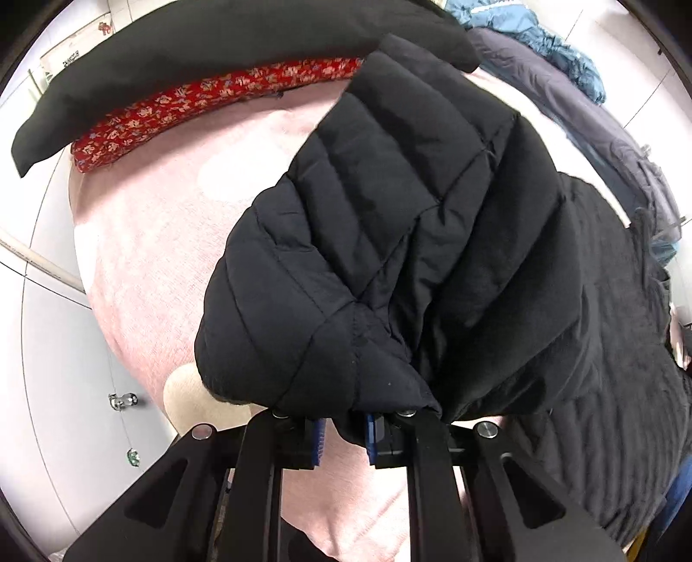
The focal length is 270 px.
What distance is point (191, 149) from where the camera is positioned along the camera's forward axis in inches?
7.53

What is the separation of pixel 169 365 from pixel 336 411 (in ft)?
0.437

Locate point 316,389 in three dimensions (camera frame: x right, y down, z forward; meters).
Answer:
(-0.009, 0.030, 0.075)

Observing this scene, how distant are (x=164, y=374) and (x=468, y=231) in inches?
7.44

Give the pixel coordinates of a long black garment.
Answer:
(216, 47)

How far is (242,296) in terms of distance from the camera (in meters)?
0.086

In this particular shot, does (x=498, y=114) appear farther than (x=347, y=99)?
No

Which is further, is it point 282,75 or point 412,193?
point 282,75

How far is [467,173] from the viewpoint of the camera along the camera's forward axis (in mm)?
77

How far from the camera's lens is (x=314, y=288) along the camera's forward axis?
0.084 metres

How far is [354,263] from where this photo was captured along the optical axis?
87mm

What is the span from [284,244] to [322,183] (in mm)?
27

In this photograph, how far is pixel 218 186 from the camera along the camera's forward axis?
0.591 ft

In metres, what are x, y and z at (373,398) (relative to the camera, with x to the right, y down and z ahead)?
(0.008, 0.031, 0.071)

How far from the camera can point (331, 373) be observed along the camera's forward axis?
0.075 meters

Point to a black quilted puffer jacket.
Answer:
[389,259]

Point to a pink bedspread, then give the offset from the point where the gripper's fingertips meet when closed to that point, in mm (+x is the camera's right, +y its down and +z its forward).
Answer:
(143, 241), offset (-160, -73, 31)

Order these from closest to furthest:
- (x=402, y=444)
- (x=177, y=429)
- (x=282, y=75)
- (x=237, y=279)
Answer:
(x=402, y=444)
(x=237, y=279)
(x=177, y=429)
(x=282, y=75)

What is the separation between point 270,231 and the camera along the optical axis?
95mm

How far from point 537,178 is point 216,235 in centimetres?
18.5

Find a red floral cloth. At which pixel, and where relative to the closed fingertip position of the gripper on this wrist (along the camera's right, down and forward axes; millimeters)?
(207,103), offset (-132, -215, 50)
